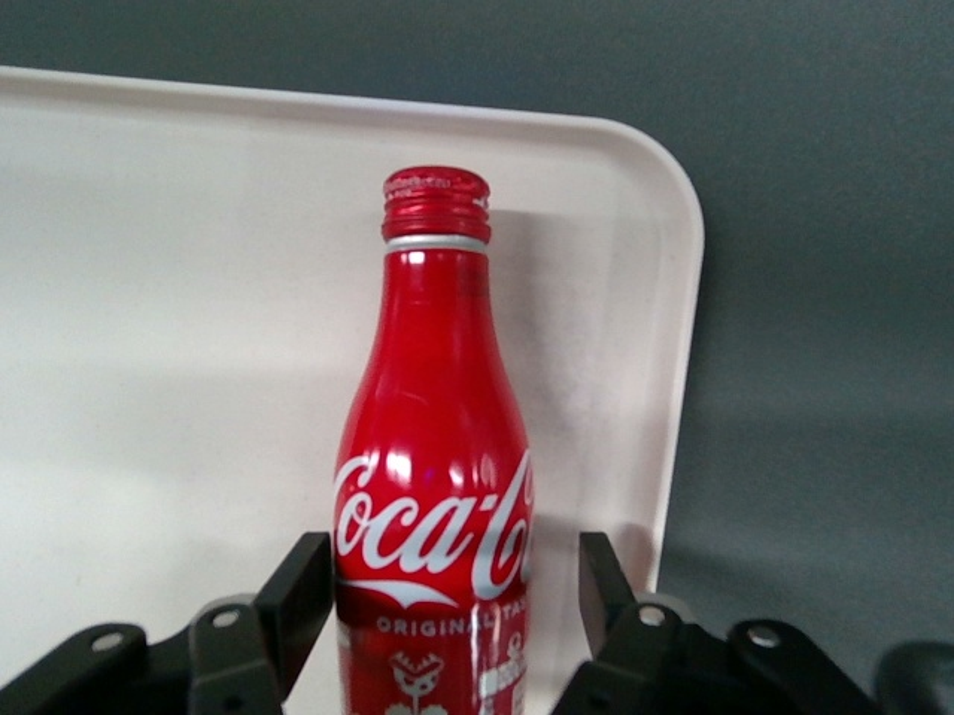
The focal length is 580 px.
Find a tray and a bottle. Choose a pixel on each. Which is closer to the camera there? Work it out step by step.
Tray: pixel (194, 249), depth ≈ 18.9 cm
Bottle: pixel (436, 475), depth ≈ 12.5 cm
Depths: 12.5 < 18.9
Closer to the camera: bottle
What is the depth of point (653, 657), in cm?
9.0
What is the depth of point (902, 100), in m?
0.17
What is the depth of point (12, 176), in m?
0.19
